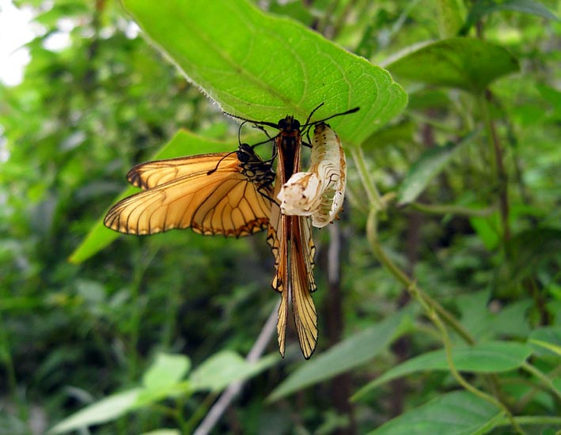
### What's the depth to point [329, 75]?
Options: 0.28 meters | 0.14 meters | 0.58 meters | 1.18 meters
0.14 meters

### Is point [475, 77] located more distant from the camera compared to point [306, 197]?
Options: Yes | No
Yes

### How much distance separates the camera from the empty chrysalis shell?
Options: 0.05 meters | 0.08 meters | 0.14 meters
0.14 meters

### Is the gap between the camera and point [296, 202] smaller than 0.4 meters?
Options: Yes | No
Yes

